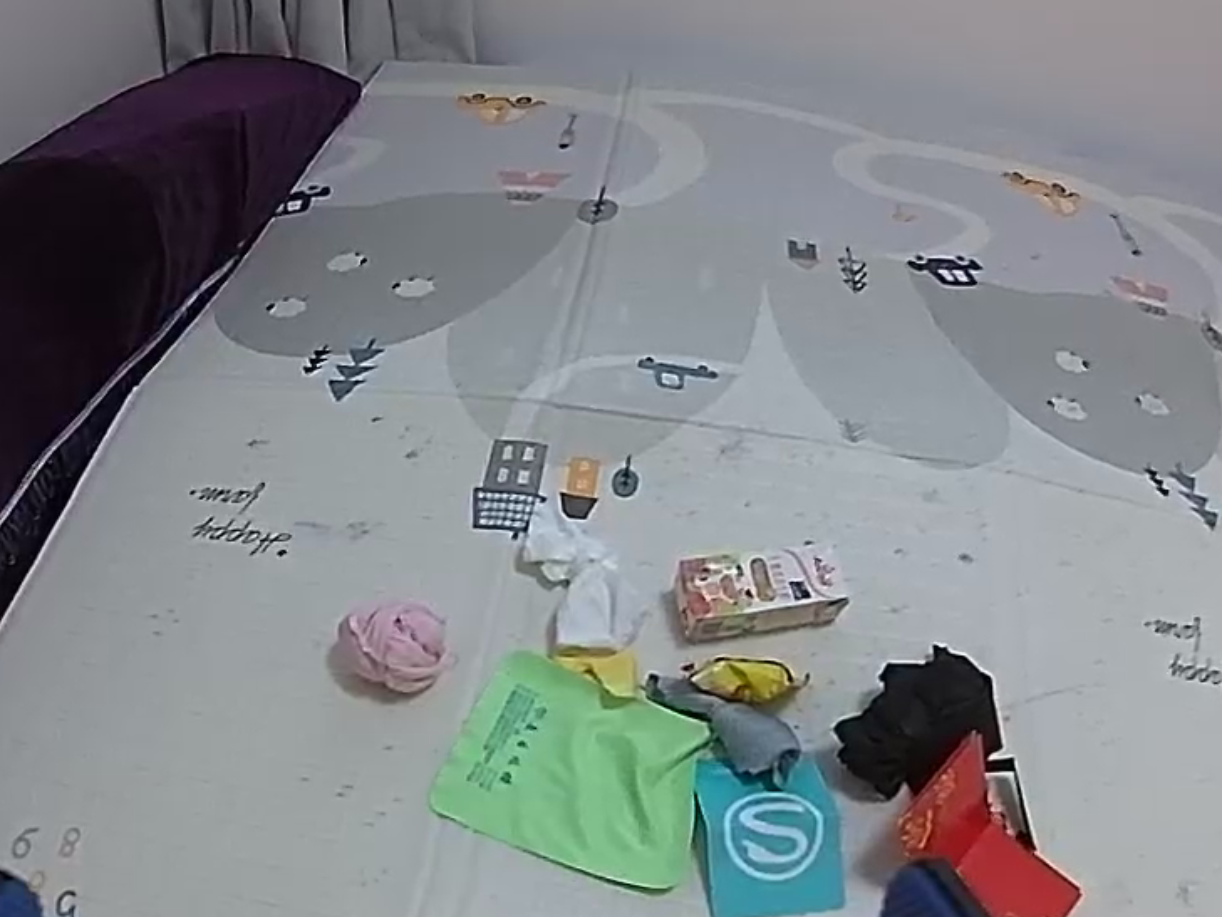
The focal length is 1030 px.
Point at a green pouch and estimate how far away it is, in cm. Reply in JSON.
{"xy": [565, 766], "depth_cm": 66.9}
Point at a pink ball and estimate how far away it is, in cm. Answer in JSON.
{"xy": [396, 647], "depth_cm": 67.8}
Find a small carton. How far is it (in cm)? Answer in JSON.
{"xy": [758, 589], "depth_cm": 71.4}
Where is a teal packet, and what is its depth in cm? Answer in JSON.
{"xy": [766, 840], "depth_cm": 61.8}
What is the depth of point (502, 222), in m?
1.124
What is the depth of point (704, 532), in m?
0.790
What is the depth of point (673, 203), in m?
1.152
